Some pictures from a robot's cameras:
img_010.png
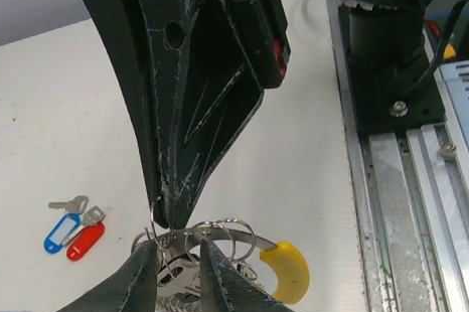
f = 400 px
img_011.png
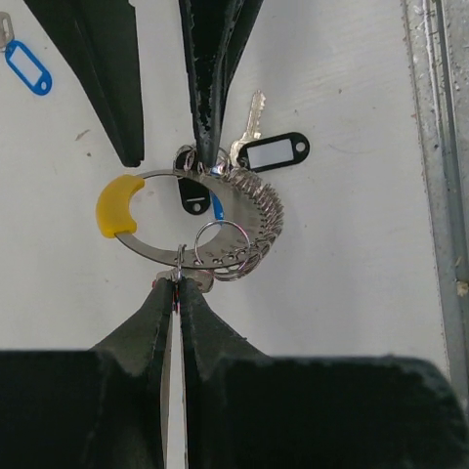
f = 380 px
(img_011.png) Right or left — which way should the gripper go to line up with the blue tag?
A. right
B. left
B. left
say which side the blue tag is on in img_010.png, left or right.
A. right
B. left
B. left
